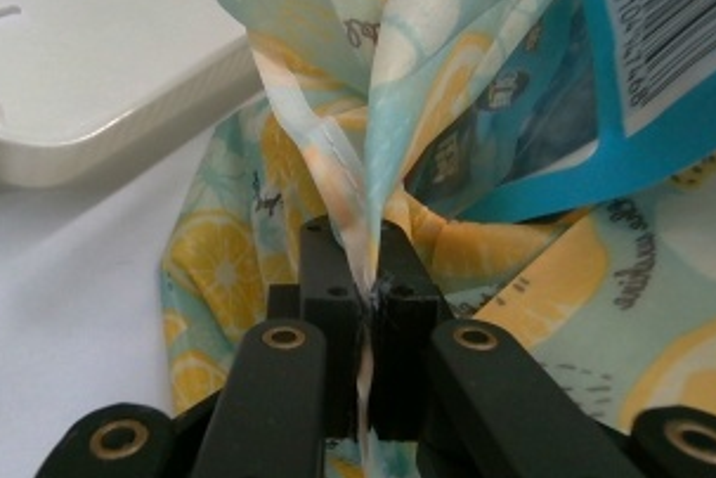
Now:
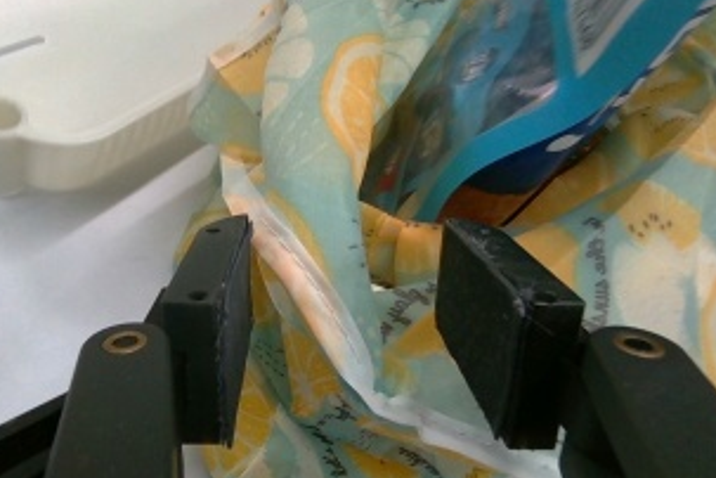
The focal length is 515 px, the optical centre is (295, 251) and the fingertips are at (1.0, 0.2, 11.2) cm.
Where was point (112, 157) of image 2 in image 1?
[96, 153]
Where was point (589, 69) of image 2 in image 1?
[640, 132]
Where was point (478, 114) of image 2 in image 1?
[505, 157]
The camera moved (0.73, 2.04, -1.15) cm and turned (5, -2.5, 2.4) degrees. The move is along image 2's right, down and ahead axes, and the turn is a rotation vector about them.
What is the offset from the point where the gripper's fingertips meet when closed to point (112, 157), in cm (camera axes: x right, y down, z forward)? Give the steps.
Same point in image 1: (96, 153)
Lens distortion: small
With the camera's turn undone = (96, 153) rotated by (-5, 2.5, -2.4) degrees = (121, 208)
Disparity in y = 208 - 157 = 51 px
Pixels from centre = 208 - 251 = -43 px
Depth = (focal length * move down - pixels from centre * move ahead) / disparity = (515 * 2.04 - (-43) * (-1.15)) / 51 = (1050.6 - 49.45) / 51 = 1001.15 / 51 = 19.6 cm
Right of the camera = (x - centre x) * depth / focal length = (112 - 295) * 19.6 / 515 = -7.0 cm
Down from the camera = (y - centre y) * depth / focal length = (157 - 251) * 19.6 / 515 = -3.6 cm
From the fingertips = (right, down, depth) - fingertips = (-7.0, -3.6, 19.6) - (1.0, 0.2, 11.2) = (-8.0, -3.8, 8.4) cm
Between the fingers? no
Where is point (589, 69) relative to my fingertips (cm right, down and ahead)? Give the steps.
Same point in image 1: (640, 132)
Lens distortion: small
With the camera's turn undone = (640, 132) rotated by (-5, 2.5, -2.4) degrees = (663, 161)
Disparity in y = 161 - 69 = 92 px
Pixels from centre = 161 - 251 = -90 px
Depth = (focal length * move down - pixels from centre * move ahead) / disparity = (515 * 2.04 - (-90) * (-1.15)) / 92 = (1050.6 - 103.5) / 92 = 947.1 / 92 = 10.3 cm
Right of the camera = (x - centre x) * depth / focal length = (589 - 295) * 10.3 / 515 = 5.9 cm
Down from the camera = (y - centre y) * depth / focal length = (69 - 251) * 10.3 / 515 = -3.6 cm
From the fingertips = (right, down, depth) - fingertips = (5.9, -3.6, 10.3) - (1.0, 0.2, 11.2) = (4.9, -3.8, -0.9) cm
Between the fingers? no
